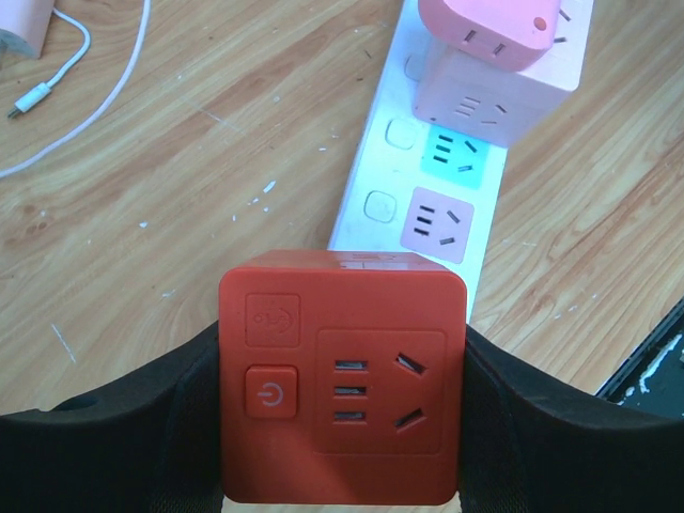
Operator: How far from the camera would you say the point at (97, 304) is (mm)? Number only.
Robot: 237
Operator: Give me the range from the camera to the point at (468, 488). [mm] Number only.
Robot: 109
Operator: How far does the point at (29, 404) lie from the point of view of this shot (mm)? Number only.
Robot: 224
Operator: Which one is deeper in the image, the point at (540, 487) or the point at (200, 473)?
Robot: point at (200, 473)
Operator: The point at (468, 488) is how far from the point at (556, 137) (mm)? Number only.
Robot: 248
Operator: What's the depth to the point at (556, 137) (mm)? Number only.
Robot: 291
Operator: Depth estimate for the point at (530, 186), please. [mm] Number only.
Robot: 282
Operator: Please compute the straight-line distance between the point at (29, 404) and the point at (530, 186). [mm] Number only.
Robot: 298
